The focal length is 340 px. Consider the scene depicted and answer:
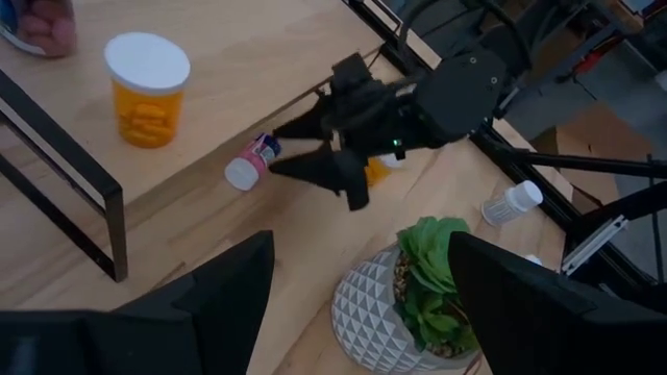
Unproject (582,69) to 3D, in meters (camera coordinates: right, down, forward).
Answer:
(3.028, -1.496, 4.102)

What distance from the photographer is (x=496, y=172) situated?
72.3 centimetres

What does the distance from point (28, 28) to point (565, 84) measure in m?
4.709

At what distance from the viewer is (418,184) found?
0.588 meters

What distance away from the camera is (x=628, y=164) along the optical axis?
61.0cm

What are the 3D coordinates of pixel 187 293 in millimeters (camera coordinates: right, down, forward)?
(-29, 20, 65)

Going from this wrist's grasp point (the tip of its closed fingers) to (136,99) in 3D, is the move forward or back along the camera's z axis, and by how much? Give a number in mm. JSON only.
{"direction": "forward", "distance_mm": 87}

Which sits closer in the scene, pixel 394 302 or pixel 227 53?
pixel 394 302

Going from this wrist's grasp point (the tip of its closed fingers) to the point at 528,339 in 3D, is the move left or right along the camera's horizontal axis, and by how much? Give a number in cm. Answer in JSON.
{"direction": "right", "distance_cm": 3.1}

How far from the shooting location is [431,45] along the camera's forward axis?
2.526 m

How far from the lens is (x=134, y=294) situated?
1.061ft

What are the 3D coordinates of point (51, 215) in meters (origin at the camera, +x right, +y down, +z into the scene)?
(-0.275, 0.023, 0.322)

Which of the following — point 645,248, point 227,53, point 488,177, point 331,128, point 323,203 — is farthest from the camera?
point 645,248

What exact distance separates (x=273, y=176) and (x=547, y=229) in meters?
0.596

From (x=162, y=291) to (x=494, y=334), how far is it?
0.077 meters

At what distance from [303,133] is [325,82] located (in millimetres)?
66

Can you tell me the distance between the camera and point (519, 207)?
569mm

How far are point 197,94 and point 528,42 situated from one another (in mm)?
332

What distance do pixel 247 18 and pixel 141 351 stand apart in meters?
0.386

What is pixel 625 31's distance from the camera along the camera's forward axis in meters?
1.869

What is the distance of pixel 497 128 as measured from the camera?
2.654 ft

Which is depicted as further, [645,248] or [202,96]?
[645,248]

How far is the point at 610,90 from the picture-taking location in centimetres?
443.9

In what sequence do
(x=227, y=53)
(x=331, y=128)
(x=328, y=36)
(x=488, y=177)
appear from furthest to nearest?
(x=488, y=177) → (x=328, y=36) → (x=331, y=128) → (x=227, y=53)

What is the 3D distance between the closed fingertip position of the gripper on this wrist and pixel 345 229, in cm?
36.4

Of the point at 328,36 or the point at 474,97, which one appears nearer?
the point at 474,97

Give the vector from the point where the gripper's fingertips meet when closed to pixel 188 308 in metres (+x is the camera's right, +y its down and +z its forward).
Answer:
(-0.036, 0.002, -0.050)
